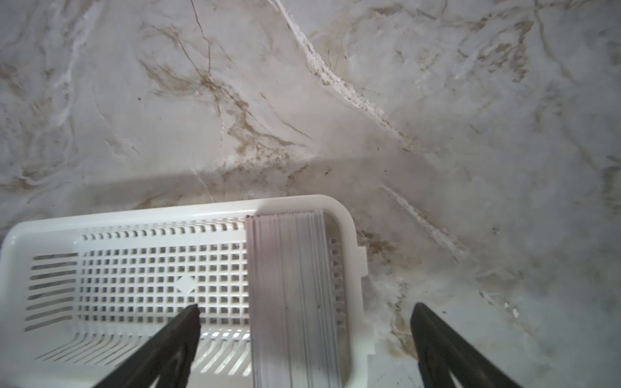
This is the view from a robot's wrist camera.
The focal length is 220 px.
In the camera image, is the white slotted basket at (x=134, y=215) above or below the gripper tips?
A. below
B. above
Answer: B. above
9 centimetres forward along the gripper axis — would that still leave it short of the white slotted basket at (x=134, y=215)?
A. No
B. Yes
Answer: A. No
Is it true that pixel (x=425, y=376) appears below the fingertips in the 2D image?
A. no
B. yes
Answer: B. yes
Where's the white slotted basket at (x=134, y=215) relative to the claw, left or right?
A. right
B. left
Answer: B. left
